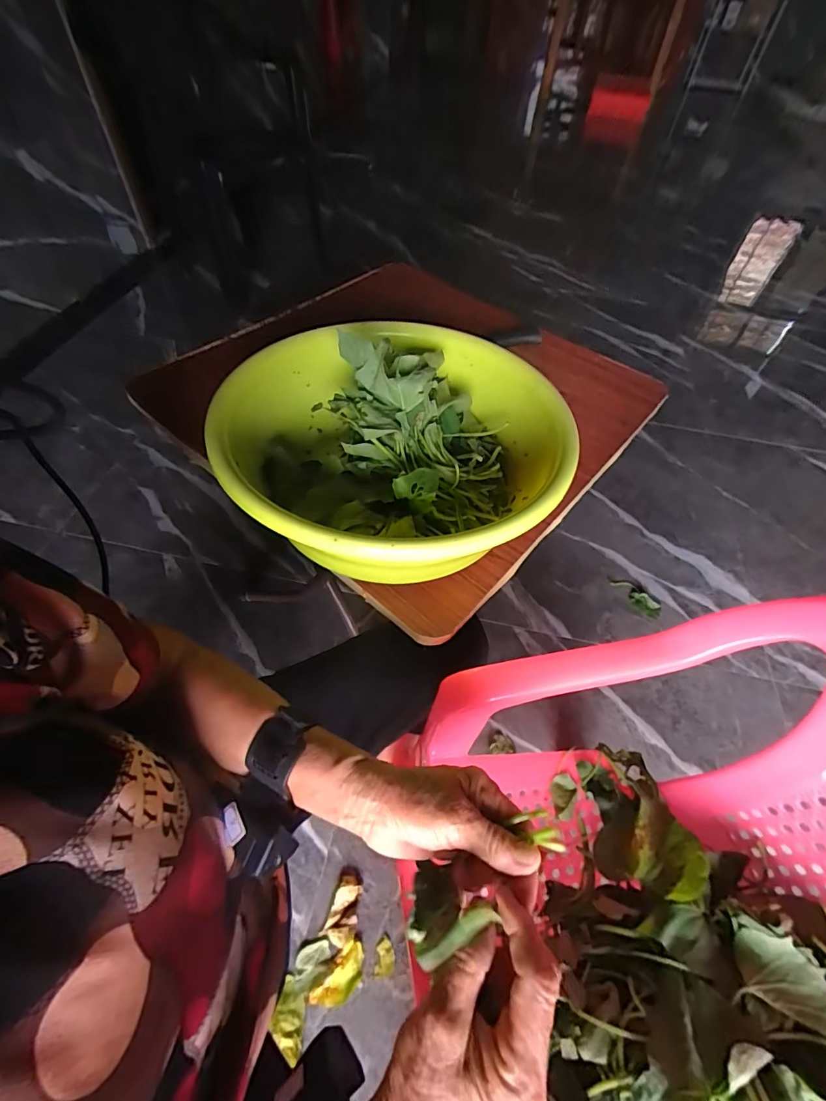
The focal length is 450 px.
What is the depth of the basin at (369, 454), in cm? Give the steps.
Edges: (206, 451), (580, 451)
Actual size ≈ 39.5 cm
Size in the image = 580 − 206 = 374 px
Distance from the camera = focal length × actual size ÷ size in the image = 450 × 39.5 ÷ 374 = 47.5 cm
